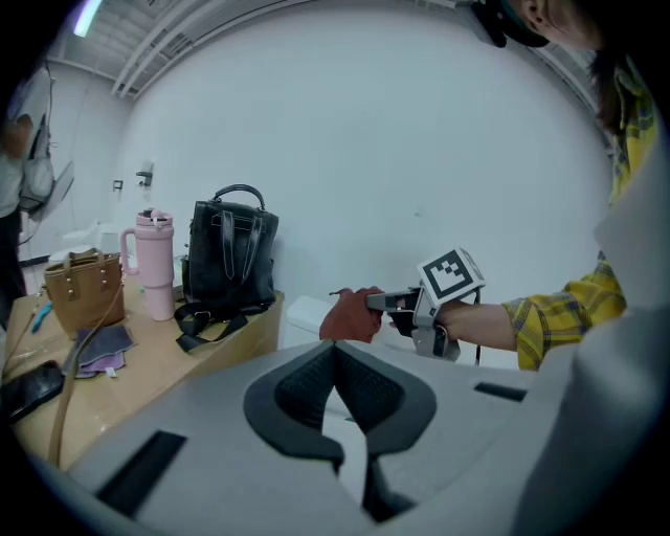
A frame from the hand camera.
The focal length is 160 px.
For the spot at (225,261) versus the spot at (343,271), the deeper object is the spot at (343,271).
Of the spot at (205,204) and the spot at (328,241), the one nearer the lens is the spot at (205,204).
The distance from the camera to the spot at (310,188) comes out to 51.5 centimetres.
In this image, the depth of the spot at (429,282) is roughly 19.5 centimetres.
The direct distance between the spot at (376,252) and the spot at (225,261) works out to 43.7 centimetres.
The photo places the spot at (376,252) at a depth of 51.0 centimetres.
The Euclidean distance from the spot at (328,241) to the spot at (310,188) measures 19.6 centimetres.
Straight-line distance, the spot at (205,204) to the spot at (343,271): 44.9 centimetres.
